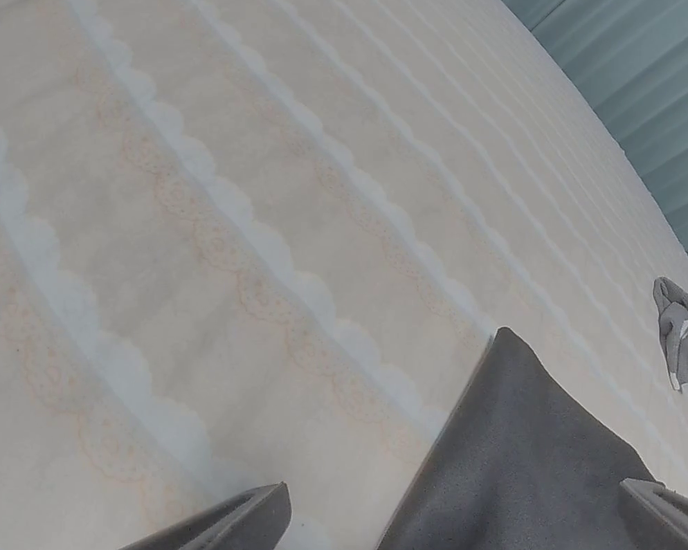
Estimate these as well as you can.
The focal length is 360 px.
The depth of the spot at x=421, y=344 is 17.7 cm.
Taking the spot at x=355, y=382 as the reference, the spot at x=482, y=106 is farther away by 21.0 cm.
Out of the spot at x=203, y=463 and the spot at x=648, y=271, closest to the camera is the spot at x=203, y=463.
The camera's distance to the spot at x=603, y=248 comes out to 37.4 cm.
